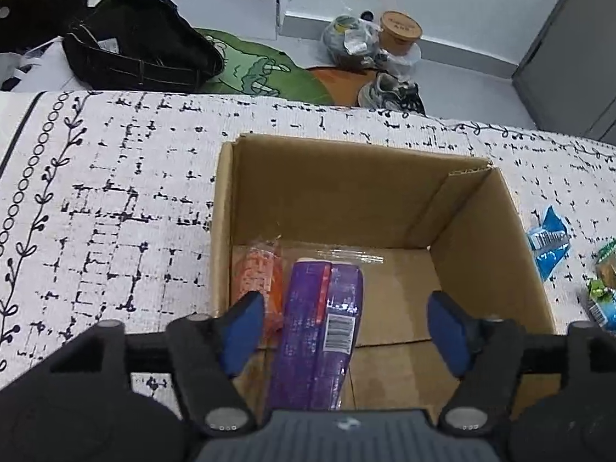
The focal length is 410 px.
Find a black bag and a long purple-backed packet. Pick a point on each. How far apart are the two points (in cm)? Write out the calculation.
Black bag: pixel (133, 41), depth ≈ 74.4 cm
Long purple-backed packet: pixel (343, 309), depth ≈ 21.9 cm
Gap in the image plane ≈ 61.3 cm
Depth gap = 74.4 − 21.9 = 52.5 cm
Distance = √(gap in the image plane² + depth gap²) = √(61.3² + 52.5²) = 80.7 cm
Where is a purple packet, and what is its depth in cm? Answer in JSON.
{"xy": [310, 277], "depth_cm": 23.3}
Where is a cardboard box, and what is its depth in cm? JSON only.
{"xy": [440, 220], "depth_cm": 26.5}
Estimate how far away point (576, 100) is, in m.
1.17
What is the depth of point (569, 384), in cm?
6.3
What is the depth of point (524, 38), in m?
1.35
